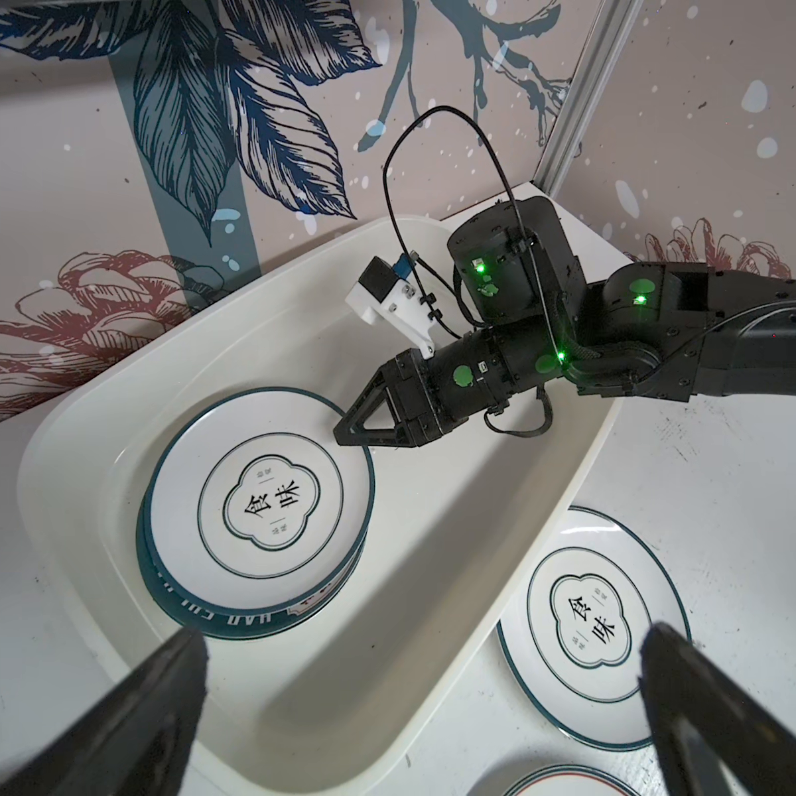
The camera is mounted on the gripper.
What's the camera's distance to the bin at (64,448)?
approx. 32.1 centimeters

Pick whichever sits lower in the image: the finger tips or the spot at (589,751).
the spot at (589,751)

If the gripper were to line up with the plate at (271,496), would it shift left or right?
left

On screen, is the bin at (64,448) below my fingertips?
no

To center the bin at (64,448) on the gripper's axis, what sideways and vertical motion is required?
25.3 centimeters left; 9.3 centimeters down

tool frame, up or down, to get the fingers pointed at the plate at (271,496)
down

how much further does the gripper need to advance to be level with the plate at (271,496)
approx. 24.9 centimeters

